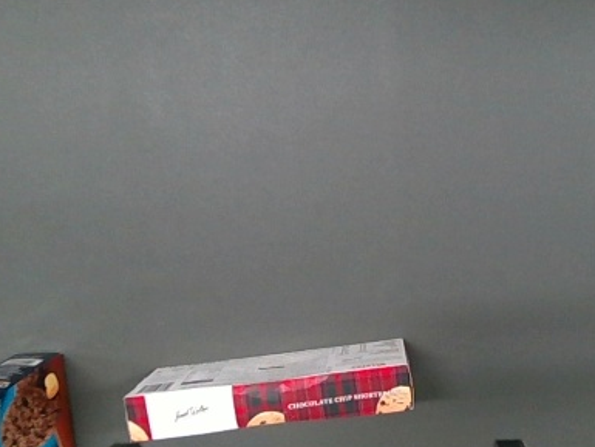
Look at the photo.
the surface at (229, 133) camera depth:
56 cm.
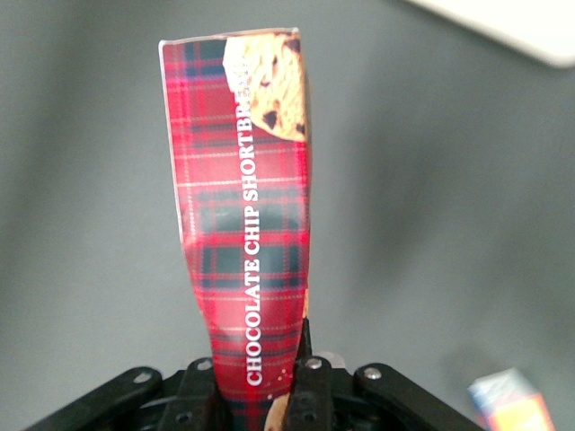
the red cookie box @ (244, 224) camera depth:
10 cm.
